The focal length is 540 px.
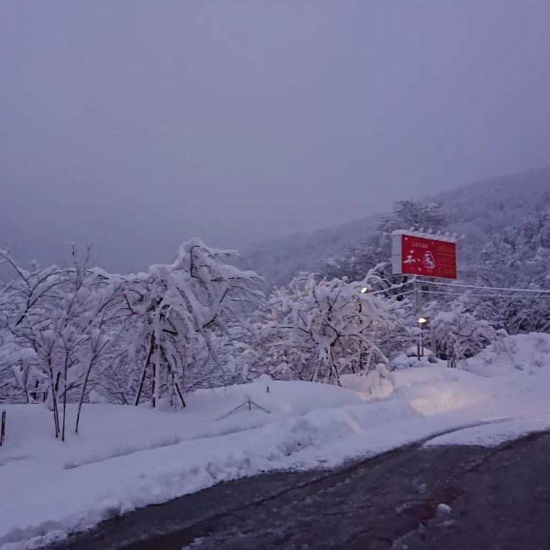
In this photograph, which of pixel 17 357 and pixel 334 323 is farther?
pixel 334 323

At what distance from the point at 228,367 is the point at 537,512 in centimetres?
1289

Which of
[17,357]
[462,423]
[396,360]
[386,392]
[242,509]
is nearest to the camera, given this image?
[242,509]

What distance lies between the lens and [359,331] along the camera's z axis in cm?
1632

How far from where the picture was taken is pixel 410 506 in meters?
5.96

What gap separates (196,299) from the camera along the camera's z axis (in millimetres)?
11366

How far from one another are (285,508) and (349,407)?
5.97 meters

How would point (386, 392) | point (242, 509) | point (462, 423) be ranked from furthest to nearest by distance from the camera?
point (386, 392) → point (462, 423) → point (242, 509)

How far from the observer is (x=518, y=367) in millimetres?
24728

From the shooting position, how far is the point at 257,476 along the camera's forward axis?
746cm

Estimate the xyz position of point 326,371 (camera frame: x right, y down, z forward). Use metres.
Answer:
(1.55, 2.89, 16.23)

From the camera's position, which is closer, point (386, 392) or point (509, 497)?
point (509, 497)

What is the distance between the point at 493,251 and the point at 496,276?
7.54 metres

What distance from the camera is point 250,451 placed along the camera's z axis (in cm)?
835

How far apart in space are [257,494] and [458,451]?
4.01 meters

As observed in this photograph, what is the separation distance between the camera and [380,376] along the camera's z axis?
15.8 metres

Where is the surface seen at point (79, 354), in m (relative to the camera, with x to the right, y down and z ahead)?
(-3.29, 1.34, 9.12)

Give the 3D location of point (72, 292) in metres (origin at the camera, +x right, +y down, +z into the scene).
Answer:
(-3.71, 0.33, 9.88)

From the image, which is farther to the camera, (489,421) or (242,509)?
(489,421)

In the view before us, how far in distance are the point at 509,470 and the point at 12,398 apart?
11.1m

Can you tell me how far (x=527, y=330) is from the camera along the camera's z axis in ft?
142

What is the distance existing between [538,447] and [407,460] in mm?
2667

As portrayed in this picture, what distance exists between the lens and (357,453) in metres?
8.79
